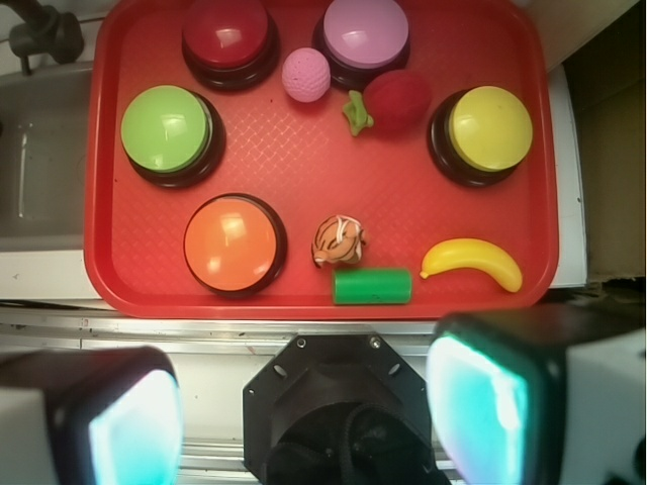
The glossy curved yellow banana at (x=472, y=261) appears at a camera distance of 27.1 cm.
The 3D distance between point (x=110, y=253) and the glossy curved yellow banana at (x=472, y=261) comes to 31.0 cm.
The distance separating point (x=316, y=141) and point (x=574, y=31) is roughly 24.6 cm.
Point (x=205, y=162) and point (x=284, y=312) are 14.1 cm apart.
